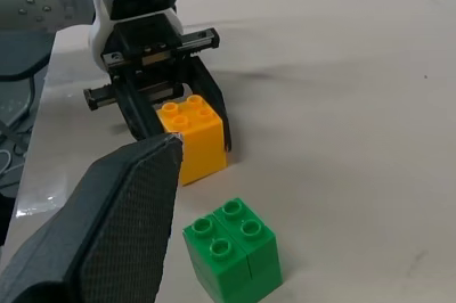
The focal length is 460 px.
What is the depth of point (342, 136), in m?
0.301
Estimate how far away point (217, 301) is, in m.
0.203
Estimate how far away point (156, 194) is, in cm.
8.5
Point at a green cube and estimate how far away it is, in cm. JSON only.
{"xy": [230, 255], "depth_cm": 18.8}
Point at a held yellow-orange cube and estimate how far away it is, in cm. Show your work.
Location: (193, 137)
Opposite edges: (184, 100), (209, 174)
Size in pixels = √((209 - 184)² + (174 - 100)²) = 78 px
True size ≈ 4.8 cm
Distance from the camera = focal length × true size / size in pixels = 460 × 4.8 / 78 = 28.3 cm
